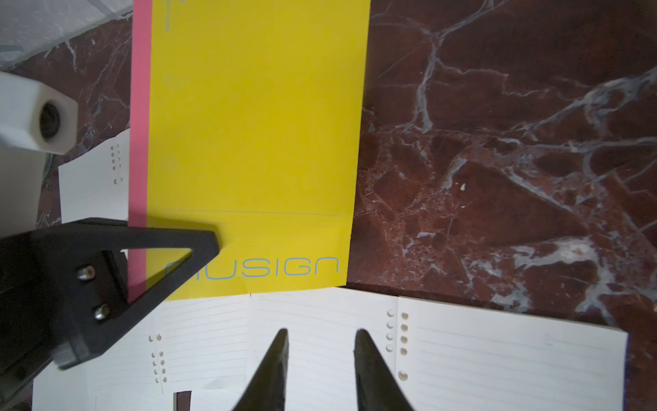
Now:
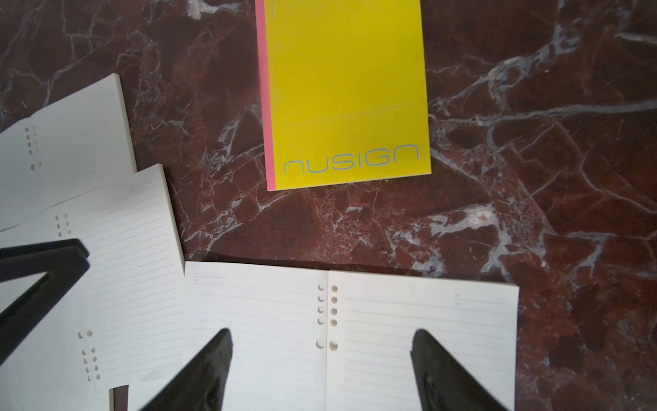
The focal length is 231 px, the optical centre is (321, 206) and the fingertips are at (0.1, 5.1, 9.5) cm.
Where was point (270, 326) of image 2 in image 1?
[335, 348]
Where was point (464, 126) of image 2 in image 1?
[555, 152]
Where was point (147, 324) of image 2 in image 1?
[213, 334]
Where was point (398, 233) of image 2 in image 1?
[476, 263]
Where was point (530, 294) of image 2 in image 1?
[640, 342]
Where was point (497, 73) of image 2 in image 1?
[595, 96]
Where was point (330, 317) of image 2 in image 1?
[399, 345]
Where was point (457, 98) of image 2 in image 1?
[546, 122]
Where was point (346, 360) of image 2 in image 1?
[418, 393]
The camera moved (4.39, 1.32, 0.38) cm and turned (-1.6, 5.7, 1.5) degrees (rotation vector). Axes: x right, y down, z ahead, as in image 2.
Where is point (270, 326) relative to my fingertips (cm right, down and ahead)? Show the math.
Match in image 1: (335, 348)
Lens distortion: small
Corrected for the turn = (335, 348) rotated by (1.6, -5.7, -1.5) degrees = (316, 339)
Shift in x = 316 − 270 = 46 px
Pixels from centre = 316 − 321 = -5 px
Depth = (focal length × move right − pixels from centre × move ahead) ÷ shift = (231 × 4.39 − (-5) × 0.38) ÷ 46 = (1014.09 − (-1.9)) ÷ 46 = 1015.99 ÷ 46 = 22.1 cm
Right of the camera ≈ -4.8 cm
Down from the camera ≈ 10.7 cm
From the fingertips = (right, down, depth) − fingertips = (-4.8, 10.7, 22.1) − (0.1, 5.1, 9.5) = (-4.9, 5.6, 12.6) cm
If I closed now, would that point be between the fingertips? no
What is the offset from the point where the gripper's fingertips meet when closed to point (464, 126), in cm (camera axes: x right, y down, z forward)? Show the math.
Match in image 1: (555, 152)
Lens distortion: small
Corrected for the turn = (555, 152) rotated by (1.6, -5.7, -1.5) degrees = (513, 145)
Shift in x = 513 − 464 = 49 px
Pixels from centre = 513 − 321 = 192 px
Depth = (focal length × move right − pixels from centre × move ahead) ÷ shift = (231 × 4.39 − 192 × 0.38) ÷ 49 = (1014.09 − 72.96) ÷ 49 = 941.13 ÷ 49 = 19.2 cm
Right of the camera ≈ 12.0 cm
Down from the camera ≈ -6.2 cm
From the fingertips = (right, down, depth) − fingertips = (12.0, -6.2, 19.2) − (0.1, 5.1, 9.5) = (11.9, -11.3, 9.7) cm
If I closed now, would that point be between the fingertips? no
